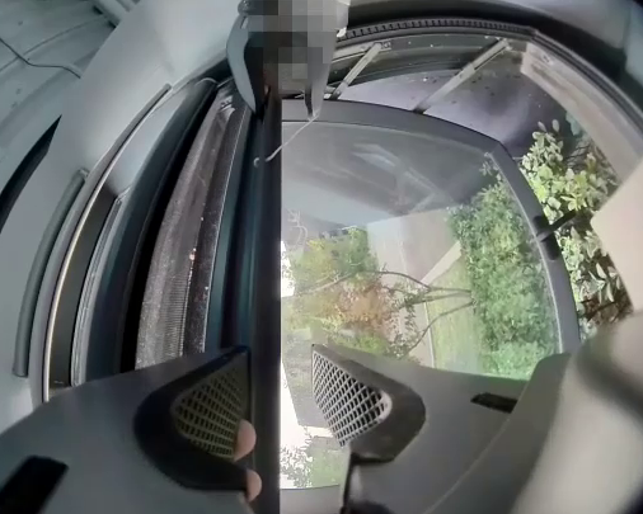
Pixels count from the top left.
Q: I want to know how far the surface at 175,104 is from the camera. Answer in meters.
A: 0.289 metres
Q: I want to know how far the surface at 125,292 is from the camera. Answer in meters.
A: 0.112 metres
Q: I want to know how far the surface at 252,234 is from the camera. Answer in meters.
A: 0.124 metres
